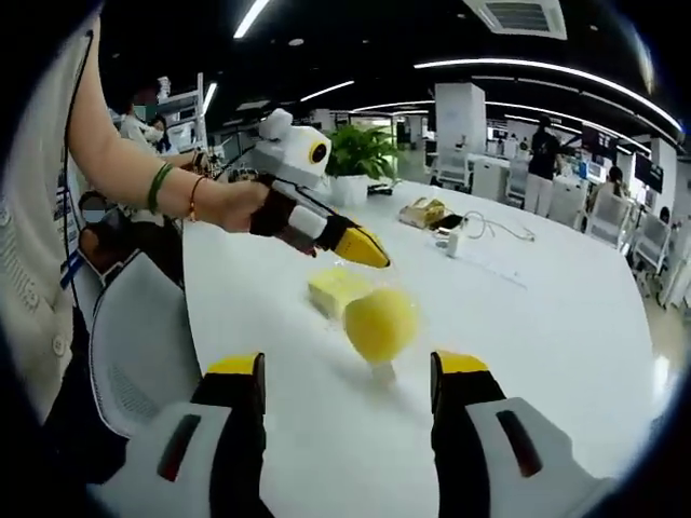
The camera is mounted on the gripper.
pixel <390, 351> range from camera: 20.7 cm
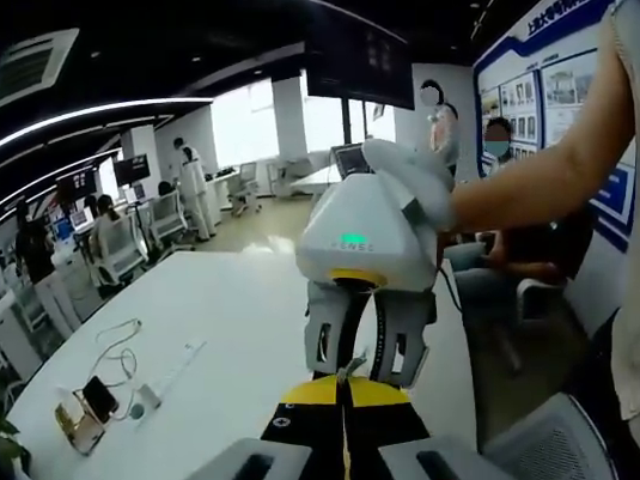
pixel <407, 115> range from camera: 395.3 cm
